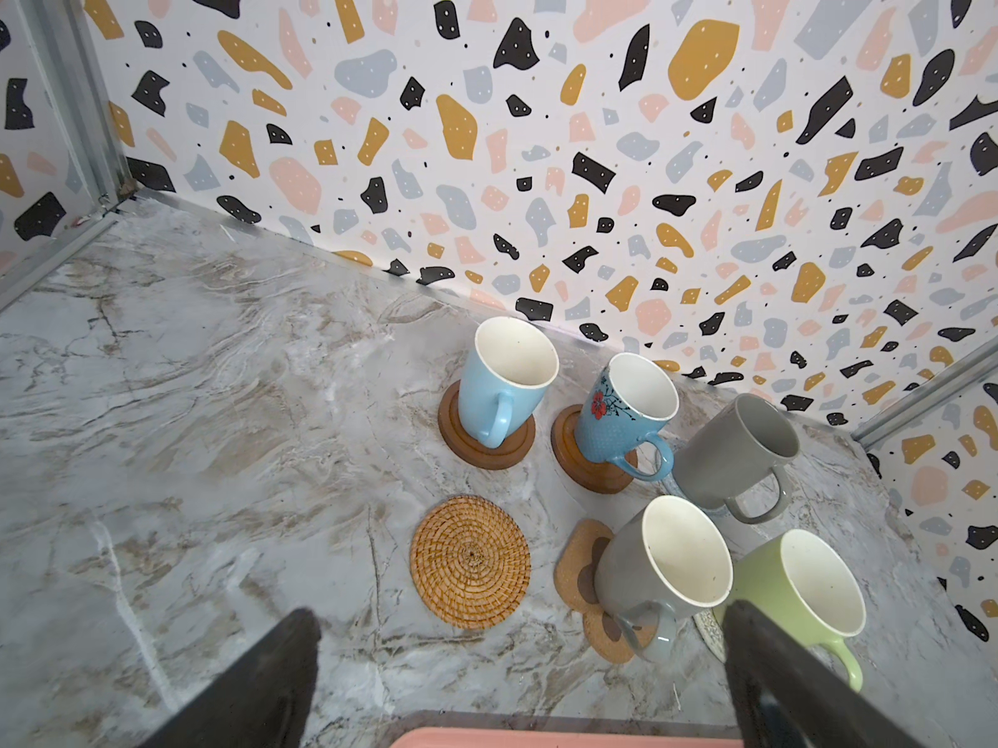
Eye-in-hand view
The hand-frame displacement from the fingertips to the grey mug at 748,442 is 233 mm right, 151 mm down and 295 mm forward.
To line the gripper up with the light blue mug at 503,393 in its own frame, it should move 13 mm left and 78 mm down.
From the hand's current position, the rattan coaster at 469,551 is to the left.
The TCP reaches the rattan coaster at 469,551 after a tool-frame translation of 42 mm left, 196 mm down and 204 mm forward.
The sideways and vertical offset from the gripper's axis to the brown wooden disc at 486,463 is 33 mm left and 166 mm down.
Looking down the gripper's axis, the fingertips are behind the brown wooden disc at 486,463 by 284 mm.
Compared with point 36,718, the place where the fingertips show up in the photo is higher.
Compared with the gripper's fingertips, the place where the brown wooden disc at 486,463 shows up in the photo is higher.
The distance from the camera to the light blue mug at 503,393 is 359 mm.
